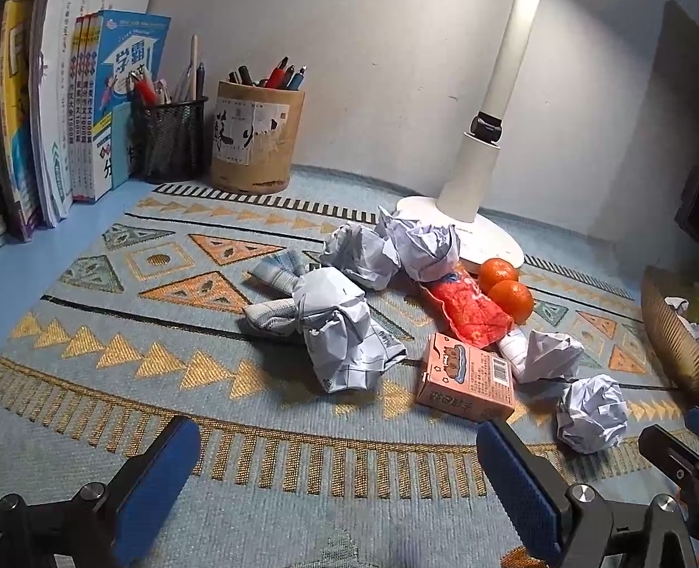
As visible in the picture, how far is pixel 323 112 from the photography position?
0.396m

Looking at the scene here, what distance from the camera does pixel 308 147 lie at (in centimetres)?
42.1

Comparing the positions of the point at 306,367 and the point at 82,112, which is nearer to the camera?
the point at 306,367

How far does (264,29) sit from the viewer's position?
0.328m

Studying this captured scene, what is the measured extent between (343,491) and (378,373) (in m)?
0.064

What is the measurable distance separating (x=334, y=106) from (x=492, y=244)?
9.85 inches

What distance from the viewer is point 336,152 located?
1.397 feet

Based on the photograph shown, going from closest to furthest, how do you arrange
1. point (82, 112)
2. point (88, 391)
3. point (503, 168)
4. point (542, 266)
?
1. point (88, 391)
2. point (82, 112)
3. point (542, 266)
4. point (503, 168)

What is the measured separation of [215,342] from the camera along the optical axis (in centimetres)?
18.5

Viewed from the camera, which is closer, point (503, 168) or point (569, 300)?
point (569, 300)

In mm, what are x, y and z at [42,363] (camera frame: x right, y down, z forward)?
(-175, 40, 134)

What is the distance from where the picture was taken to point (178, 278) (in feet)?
0.732

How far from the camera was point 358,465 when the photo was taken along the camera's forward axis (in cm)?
14.3

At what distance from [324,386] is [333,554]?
84 mm

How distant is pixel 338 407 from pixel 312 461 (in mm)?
35

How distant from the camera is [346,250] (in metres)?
0.246

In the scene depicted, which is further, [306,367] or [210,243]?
[210,243]

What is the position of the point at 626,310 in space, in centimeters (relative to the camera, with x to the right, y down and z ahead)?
(40.7, 2.5, 38.3)

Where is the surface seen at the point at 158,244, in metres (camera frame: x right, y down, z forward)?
(-0.155, -0.036, 0.252)

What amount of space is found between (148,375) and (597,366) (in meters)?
0.353

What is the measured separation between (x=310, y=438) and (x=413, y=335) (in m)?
0.108

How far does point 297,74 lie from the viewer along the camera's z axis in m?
0.320

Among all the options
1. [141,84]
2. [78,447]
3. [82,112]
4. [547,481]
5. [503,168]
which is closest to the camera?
[547,481]
